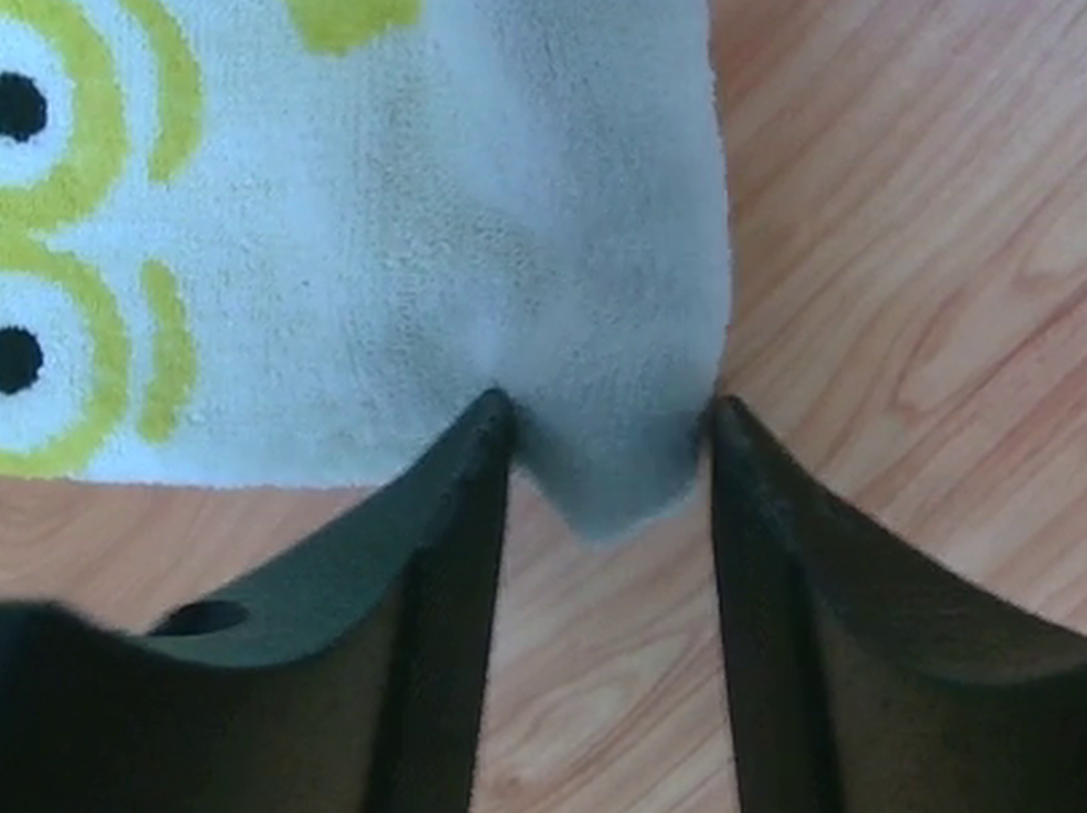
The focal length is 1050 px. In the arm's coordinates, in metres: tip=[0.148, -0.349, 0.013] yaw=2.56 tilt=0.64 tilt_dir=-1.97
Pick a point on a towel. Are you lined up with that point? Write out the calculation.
Towel: pixel (226, 68)
Going straight down, the gripper lands at: (608, 433)
Gap right in the image ≈ -0.049 m
Gap up in the image ≈ 0.051 m
Image right, in the arm's axes = (cos(yaw), sin(yaw)) = (cos(2.56), sin(2.56)) = (-0.836, 0.549)
Image up, in the arm's axes = (-sin(yaw), cos(yaw)) = (-0.549, -0.836)
Move = gap right · image right + gap up · image up = -0.049 · (-0.836, 0.549) + 0.051 · (-0.549, -0.836) = (0.013, -0.070) m
New position = tip + move = (0.148, -0.349) + (0.013, -0.070) = (0.161, -0.419) m
Length of the move = √(0.013² + (-0.070)²) = 0.071 m
Lined up (within 0.02 m)? 0.071 ≥ 0.02, so no
